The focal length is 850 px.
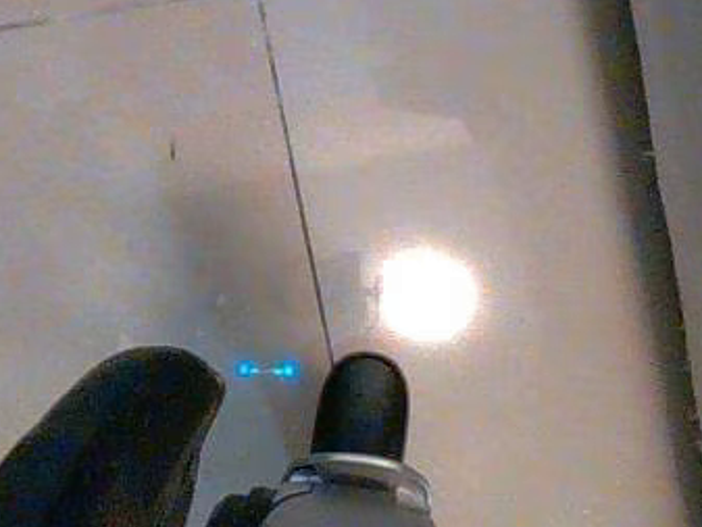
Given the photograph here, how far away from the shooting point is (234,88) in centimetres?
62.9

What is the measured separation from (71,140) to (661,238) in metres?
0.437

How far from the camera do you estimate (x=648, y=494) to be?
62.8cm

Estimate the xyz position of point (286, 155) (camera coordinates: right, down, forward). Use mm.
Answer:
(-46, -77, 629)

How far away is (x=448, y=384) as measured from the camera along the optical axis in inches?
24.89

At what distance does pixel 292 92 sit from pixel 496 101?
5.82 inches

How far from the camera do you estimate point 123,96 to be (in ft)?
2.074

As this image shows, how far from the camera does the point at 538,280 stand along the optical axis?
0.626m

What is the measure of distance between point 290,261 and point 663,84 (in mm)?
293

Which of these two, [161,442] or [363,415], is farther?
[363,415]

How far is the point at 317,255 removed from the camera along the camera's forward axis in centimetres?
63.0

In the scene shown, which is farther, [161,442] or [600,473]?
[600,473]

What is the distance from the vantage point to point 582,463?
0.630 metres

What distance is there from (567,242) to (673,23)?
166 millimetres

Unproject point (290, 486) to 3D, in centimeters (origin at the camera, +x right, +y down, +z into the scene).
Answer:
(-2.2, 8.2, 30.8)

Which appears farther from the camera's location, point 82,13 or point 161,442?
point 82,13

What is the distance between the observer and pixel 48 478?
73 millimetres

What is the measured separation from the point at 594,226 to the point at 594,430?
0.506 feet

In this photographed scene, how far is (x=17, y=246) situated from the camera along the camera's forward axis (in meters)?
0.637

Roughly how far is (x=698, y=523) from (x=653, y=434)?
8.1cm

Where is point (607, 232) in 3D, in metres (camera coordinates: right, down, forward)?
(0.189, -0.023, 0.622)
